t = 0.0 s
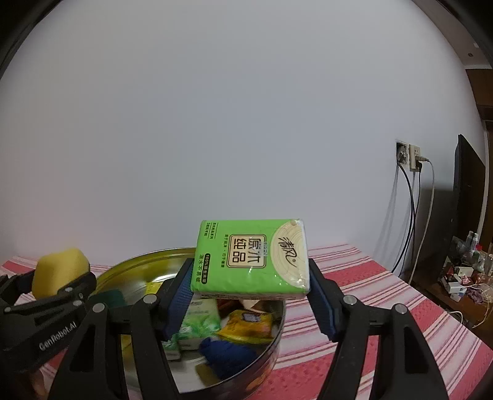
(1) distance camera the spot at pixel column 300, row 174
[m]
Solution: Its depth is about 0.346 meters.
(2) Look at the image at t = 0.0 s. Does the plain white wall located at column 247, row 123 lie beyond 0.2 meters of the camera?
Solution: Yes.
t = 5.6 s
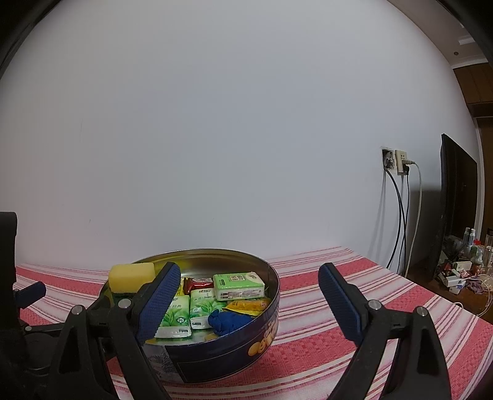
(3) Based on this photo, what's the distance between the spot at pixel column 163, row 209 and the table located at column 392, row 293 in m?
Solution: Somewhere around 0.487 meters.
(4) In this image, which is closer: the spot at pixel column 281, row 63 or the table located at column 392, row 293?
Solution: The closer one is the table located at column 392, row 293.
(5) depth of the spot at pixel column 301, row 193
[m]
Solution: It's 0.443 meters away.
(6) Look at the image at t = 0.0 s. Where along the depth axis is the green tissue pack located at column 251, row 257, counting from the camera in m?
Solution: It's about 0.098 meters away.
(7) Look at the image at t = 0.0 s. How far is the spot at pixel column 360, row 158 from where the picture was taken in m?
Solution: Roughly 0.362 meters.
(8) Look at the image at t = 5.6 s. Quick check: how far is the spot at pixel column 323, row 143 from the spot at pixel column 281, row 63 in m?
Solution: Around 0.245 meters, point to point.
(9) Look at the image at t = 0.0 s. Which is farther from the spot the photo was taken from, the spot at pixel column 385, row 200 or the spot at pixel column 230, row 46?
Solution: The spot at pixel column 385, row 200 sits farther back.
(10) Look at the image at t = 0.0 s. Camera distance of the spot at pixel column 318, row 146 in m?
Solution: Around 0.338 meters.
